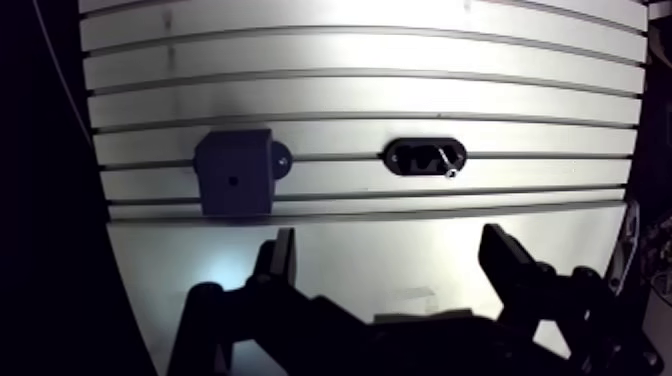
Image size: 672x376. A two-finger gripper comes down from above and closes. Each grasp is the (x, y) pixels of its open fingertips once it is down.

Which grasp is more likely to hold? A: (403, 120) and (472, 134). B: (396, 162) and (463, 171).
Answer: B

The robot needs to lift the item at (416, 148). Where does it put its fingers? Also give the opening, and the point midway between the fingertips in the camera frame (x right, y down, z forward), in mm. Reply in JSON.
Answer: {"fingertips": [[447, 133], [447, 189]], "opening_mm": 71, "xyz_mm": [151, -36, 441]}

